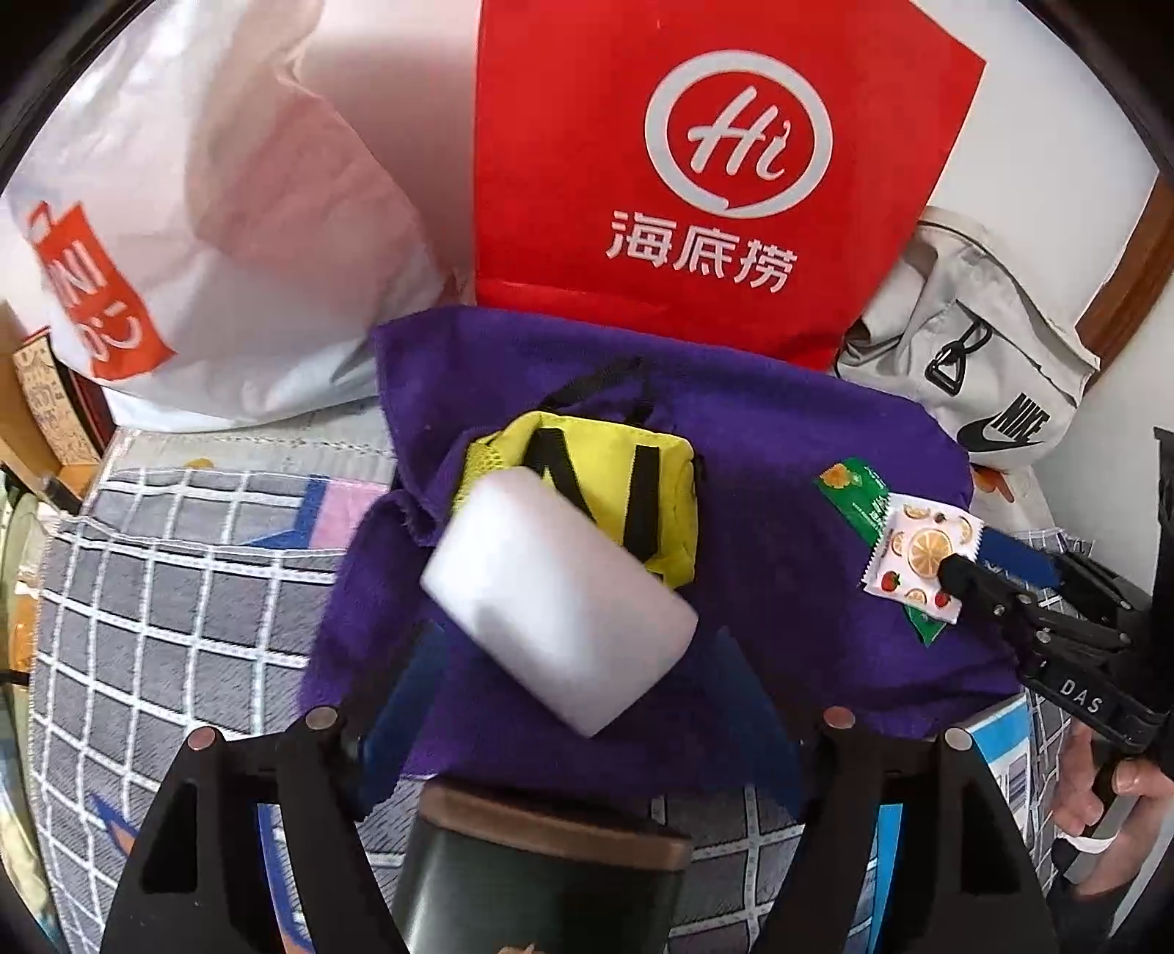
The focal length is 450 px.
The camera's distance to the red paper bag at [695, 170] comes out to 0.15 meters.
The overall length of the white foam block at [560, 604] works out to 0.08 meters.
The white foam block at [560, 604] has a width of 0.05 meters.
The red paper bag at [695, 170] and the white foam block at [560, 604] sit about 0.19 meters from each other.
